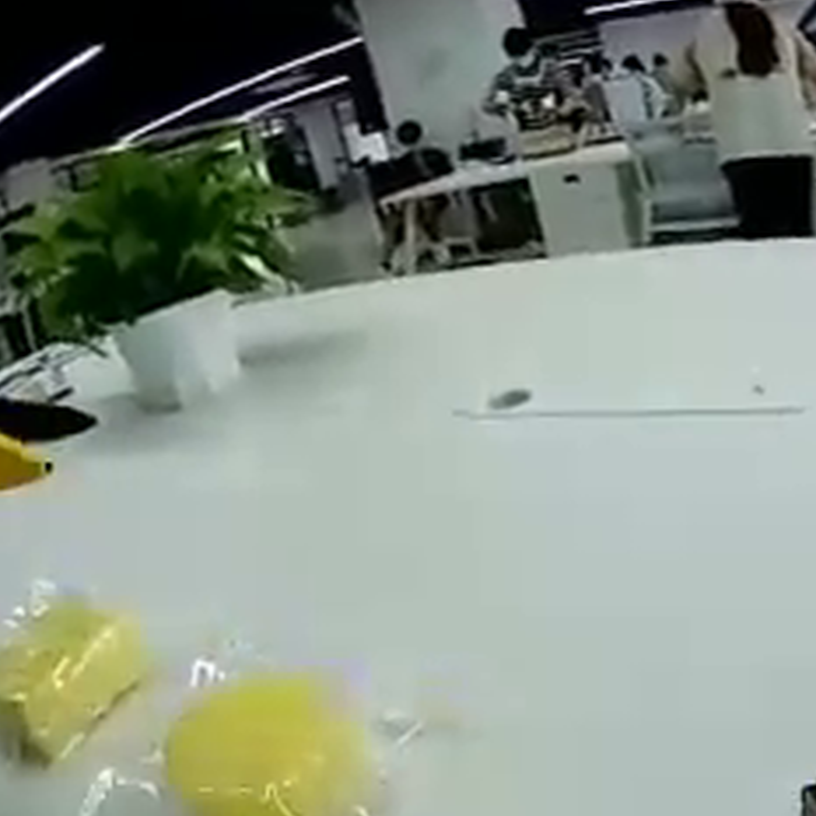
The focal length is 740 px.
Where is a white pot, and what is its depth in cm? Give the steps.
Pixel: (183, 351)
Edges: (131, 373), (236, 335)
Span in pixels = √((236 - 131)² + (373 - 335)²) = 112 px
True span ≈ 14.0 cm
Depth = focal length · true span / span in pixels = 740 · 14.0 / 112 = 92.5 cm
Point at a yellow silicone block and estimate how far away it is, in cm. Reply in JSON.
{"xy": [267, 761], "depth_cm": 26.7}
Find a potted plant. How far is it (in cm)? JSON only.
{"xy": [141, 260], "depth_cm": 79.9}
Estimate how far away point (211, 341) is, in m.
0.88
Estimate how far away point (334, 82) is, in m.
5.52
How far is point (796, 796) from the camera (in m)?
0.22
